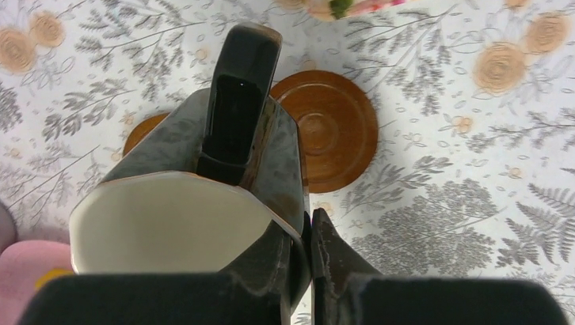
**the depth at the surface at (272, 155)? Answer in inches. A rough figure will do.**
approximately 5 inches

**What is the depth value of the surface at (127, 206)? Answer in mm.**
approximately 113 millimeters

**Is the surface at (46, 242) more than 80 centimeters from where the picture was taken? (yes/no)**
no

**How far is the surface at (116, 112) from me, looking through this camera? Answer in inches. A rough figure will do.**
approximately 13 inches

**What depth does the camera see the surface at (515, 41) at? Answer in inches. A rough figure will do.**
approximately 10 inches

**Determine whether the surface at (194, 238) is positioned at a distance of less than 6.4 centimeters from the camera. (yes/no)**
no

